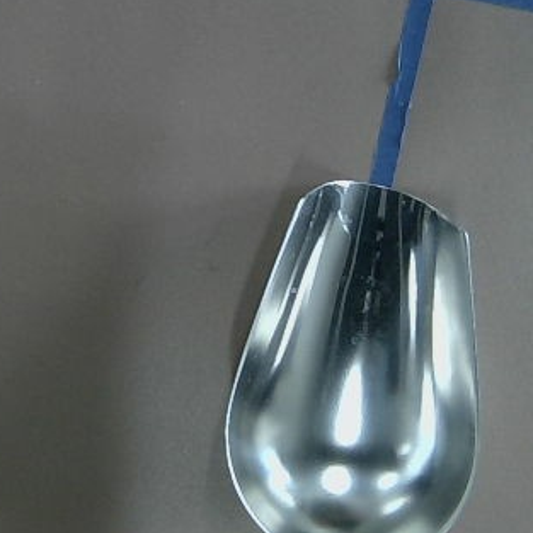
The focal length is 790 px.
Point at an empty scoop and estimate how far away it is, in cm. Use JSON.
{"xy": [355, 380], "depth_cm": 31.5}
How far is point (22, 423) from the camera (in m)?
0.344
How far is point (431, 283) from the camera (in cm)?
31.8
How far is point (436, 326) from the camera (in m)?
0.316
